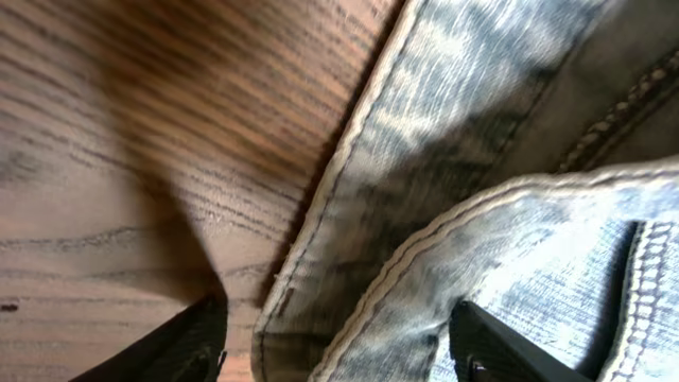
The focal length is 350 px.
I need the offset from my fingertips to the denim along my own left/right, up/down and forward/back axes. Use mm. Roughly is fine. right 41, up 59 and forward 7
